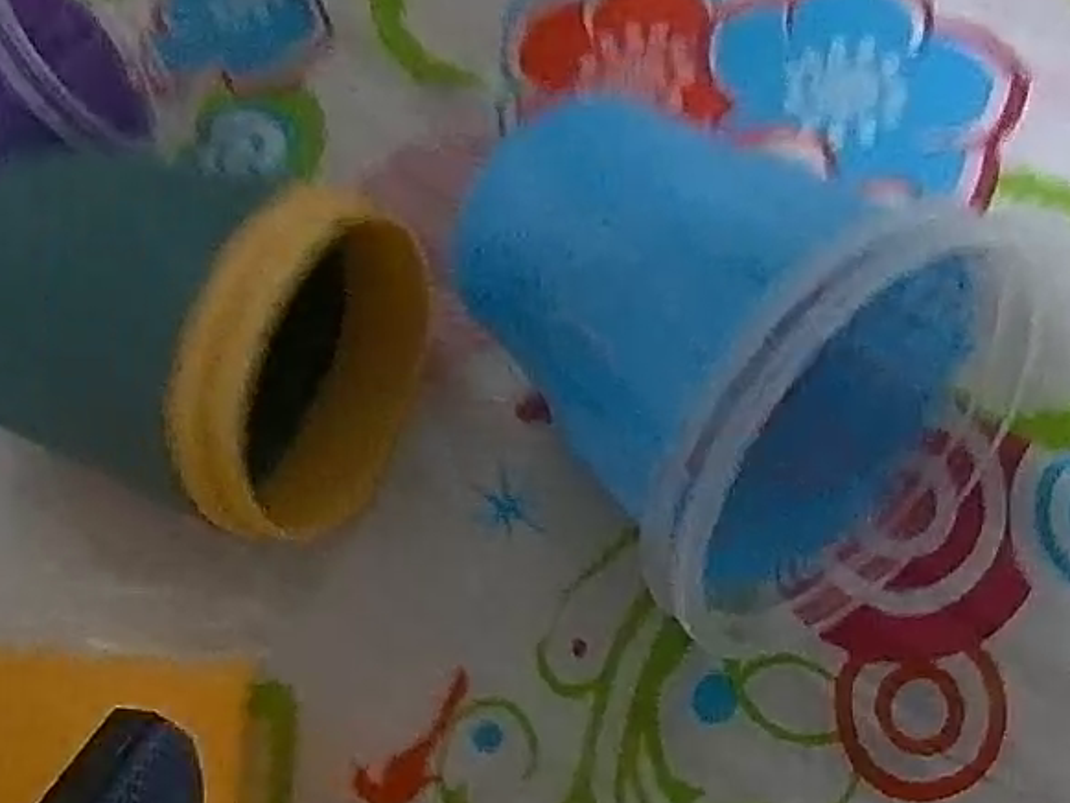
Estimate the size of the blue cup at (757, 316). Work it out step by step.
True size ≈ 8.5 cm
Edges: (614, 100), (885, 510)
Size in the image = sqrt((885 - 614)^2 + (510 - 100)^2) = 491 px
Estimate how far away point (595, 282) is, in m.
0.167
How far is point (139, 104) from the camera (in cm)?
28.4
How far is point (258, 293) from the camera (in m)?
0.180
